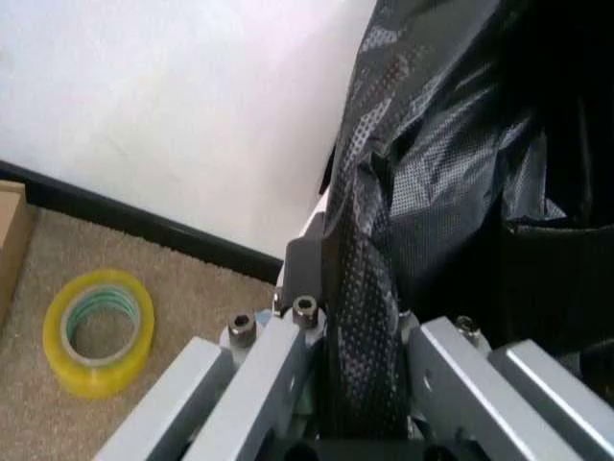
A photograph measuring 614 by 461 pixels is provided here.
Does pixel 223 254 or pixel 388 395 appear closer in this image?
pixel 388 395

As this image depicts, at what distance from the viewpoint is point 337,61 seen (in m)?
0.363

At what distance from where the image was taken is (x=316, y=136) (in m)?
0.422

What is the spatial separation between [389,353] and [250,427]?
0.041 m

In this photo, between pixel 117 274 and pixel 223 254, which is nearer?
pixel 117 274

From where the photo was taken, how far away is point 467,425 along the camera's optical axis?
6.9 cm

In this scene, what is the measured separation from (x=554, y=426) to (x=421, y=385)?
0.029 m

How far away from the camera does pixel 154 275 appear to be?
19.71 inches

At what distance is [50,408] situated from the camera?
37.1 centimetres

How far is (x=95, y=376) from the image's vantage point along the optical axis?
37.4 centimetres

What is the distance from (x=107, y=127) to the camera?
1.379ft

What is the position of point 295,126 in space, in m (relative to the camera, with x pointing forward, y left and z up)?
(0.414, 0.012, 0.105)

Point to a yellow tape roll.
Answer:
[96, 331]

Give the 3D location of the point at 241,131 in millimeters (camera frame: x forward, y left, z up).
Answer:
(420, 85, 102)

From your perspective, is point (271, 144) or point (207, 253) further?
point (207, 253)

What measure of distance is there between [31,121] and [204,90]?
249mm

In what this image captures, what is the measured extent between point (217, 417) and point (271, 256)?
19.57 inches

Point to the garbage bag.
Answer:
(384, 221)

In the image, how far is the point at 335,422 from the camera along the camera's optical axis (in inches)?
3.42
